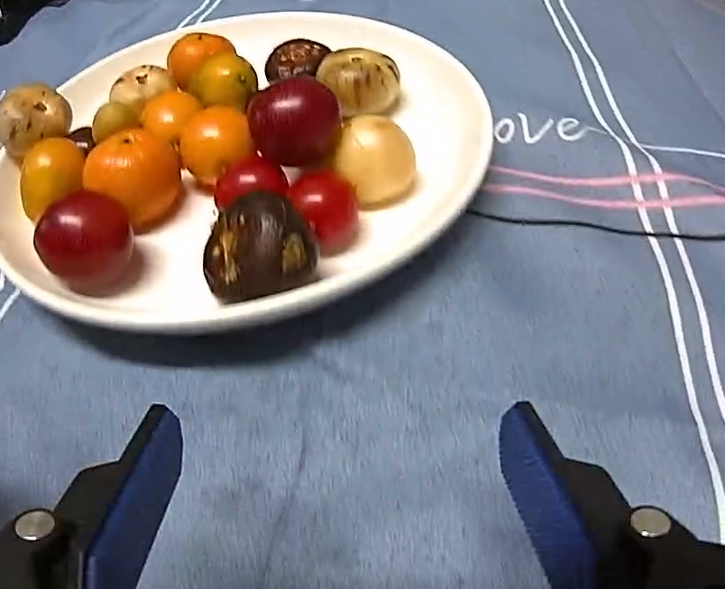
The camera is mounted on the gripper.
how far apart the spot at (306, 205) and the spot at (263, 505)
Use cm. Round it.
11 centimetres
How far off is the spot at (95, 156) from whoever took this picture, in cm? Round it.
22 centimetres
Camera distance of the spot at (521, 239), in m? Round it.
0.23 metres
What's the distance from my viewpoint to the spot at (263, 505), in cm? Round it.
16 centimetres
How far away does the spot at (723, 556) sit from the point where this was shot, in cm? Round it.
7 centimetres
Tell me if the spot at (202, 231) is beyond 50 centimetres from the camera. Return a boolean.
false
